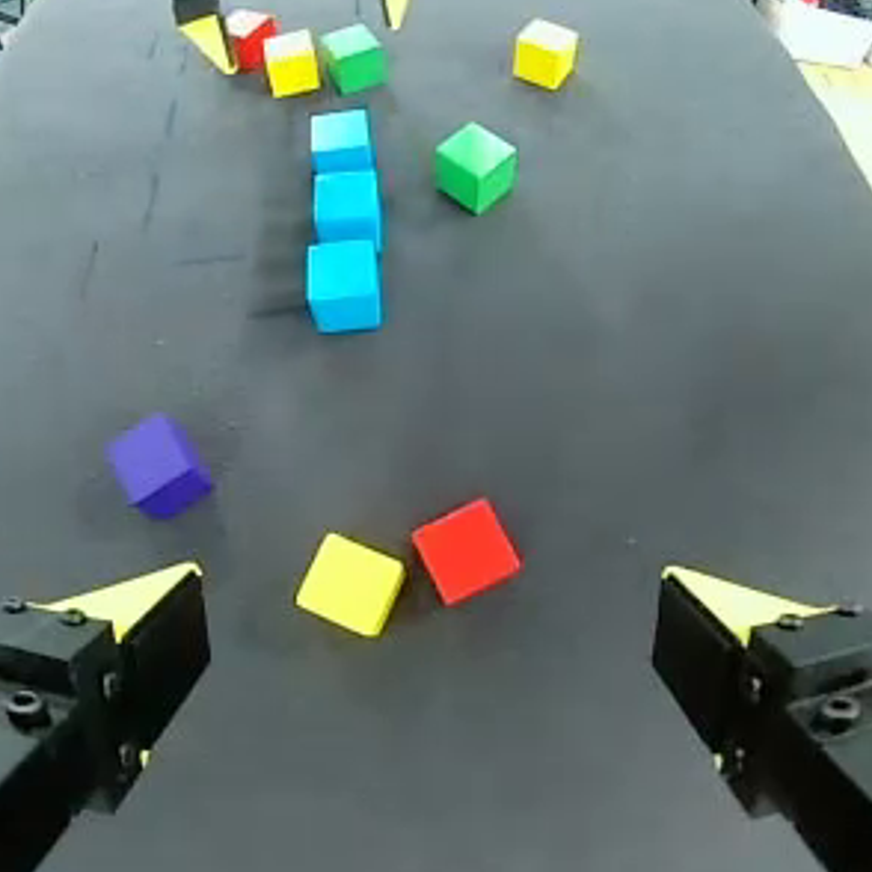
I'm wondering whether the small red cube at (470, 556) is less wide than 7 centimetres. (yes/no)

Yes

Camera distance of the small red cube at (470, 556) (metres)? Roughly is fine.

0.22 metres

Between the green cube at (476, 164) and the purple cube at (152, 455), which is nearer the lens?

The purple cube

